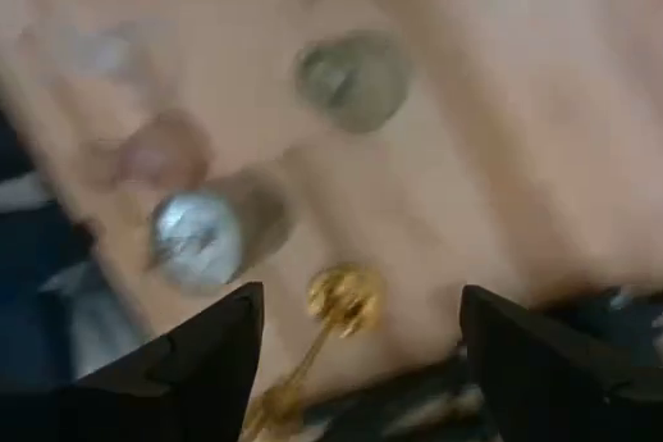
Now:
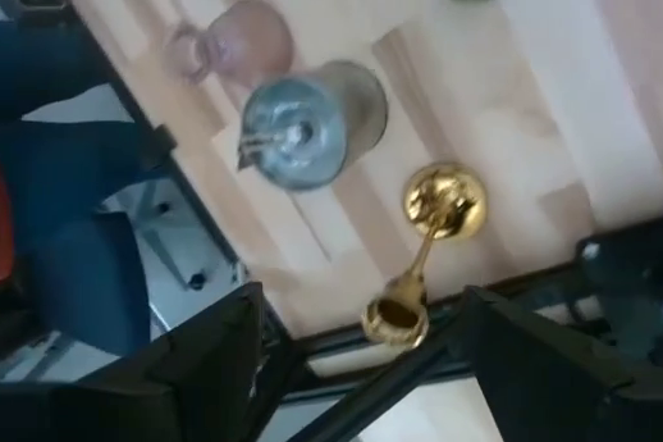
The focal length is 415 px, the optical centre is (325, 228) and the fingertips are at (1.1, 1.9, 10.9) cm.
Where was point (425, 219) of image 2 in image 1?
[326, 314]
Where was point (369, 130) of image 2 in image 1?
[275, 230]
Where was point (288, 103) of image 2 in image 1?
[191, 214]
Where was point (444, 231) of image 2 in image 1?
[343, 326]
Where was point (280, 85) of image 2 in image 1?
[184, 200]
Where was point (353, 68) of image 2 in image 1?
[261, 178]
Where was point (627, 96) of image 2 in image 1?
[488, 213]
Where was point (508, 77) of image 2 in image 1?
[395, 194]
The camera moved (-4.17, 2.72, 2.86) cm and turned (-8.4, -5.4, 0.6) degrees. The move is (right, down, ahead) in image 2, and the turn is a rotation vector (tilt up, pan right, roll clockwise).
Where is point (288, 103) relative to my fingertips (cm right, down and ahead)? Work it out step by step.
Match in image 1: (191, 214)
Lens distortion: small
With the camera's turn undone = (191, 214) rotated by (8.4, 5.4, -0.6) degrees = (231, 155)
Disparity in x = 231 − 288 = -57 px
Pixels from centre = 231 − 325 = -94 px
Depth = (focal length × move right − pixels from centre × move ahead) / disparity = (415 × (-4.17) − (-94) × 2.86) / (-57) = (-1730.55 − (-268.84)) / (-57) = -1461.71 / (-57) = 25.6 cm
Right of the camera = (x − centre x) × depth / focal length = (288 − 325) × 25.6 / 415 = -2.3 cm
Down from the camera = (y − centre y) × depth / focal length = (103 − 228) × 25.6 / 415 = -7.7 cm
From the fingertips = (right, down, depth) − fingertips = (-2.3, -7.7, 25.6) − (1.1, 1.9, 10.9) = (-3.4, -9.6, 14.7) cm
Would the fingertips close on that exact spot? no
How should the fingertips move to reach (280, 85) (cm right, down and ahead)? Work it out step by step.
Match in image 1: (184, 200)
Lens distortion: small
With the camera's turn undone = (184, 200) rotated by (8.4, 5.4, -0.6) degrees = (223, 141)
Disparity in x = 223 − 280 = -57 px
Pixels from centre = 223 − 325 = -102 px
Depth = (focal length × move right − pixels from centre × move ahead) / disparity = (415 × (-4.17) − (-102) × 2.86) / (-57) = (-1730.55 − (-291.72)) / (-57) = -1438.83 / (-57) = 25.2 cm
Right of the camera = (x − centre x) × depth / focal length = (280 − 325) × 25.2 / 415 = -2.7 cm
Down from the camera = (y − centre y) × depth / focal length = (85 − 228) × 25.2 / 415 = -8.7 cm
From the fingertips = (right, down, depth) − fingertips = (-2.7, -8.7, 25.2) − (1.1, 1.9, 10.9) = (-3.8, -10.6, 14.3) cm
Would the fingertips close on that exact spot? no
